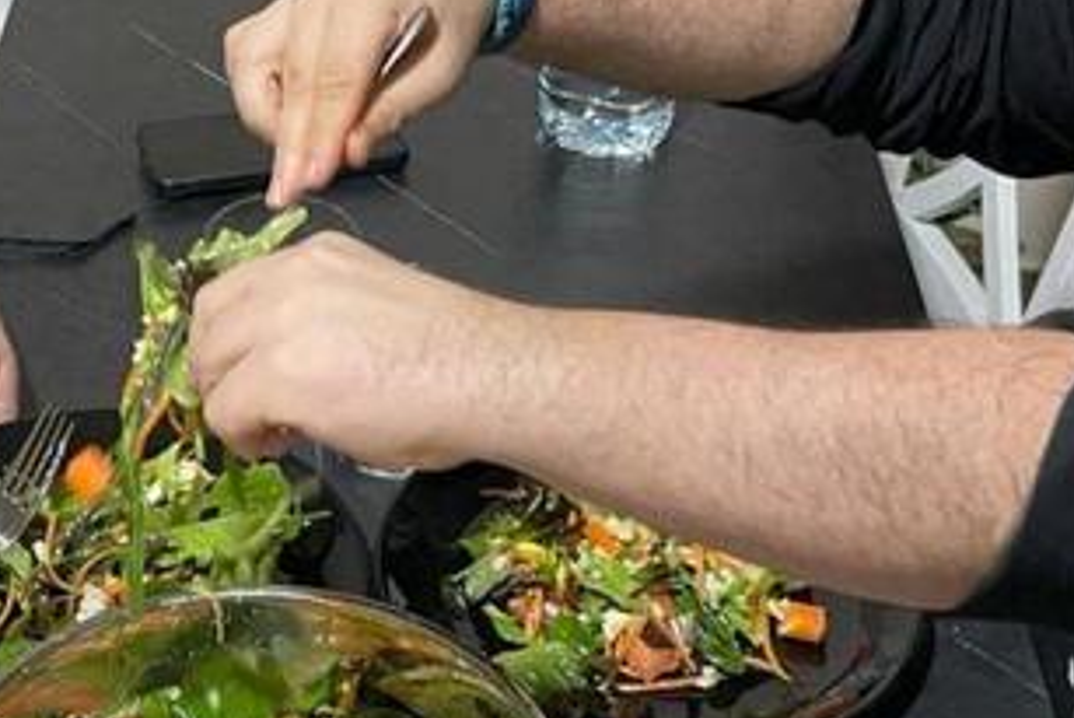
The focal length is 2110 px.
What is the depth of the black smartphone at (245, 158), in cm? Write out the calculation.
Edge pixels: (139, 172), (407, 145)
Physical span parallel to the image plane ≈ 19.8 cm
Apparent span = √((407 - 139)² + (172 - 145)²) = 269 px
Depth = focal length × physical span / apparent span = 2110 × 19.8 / 269 = 155.3 cm
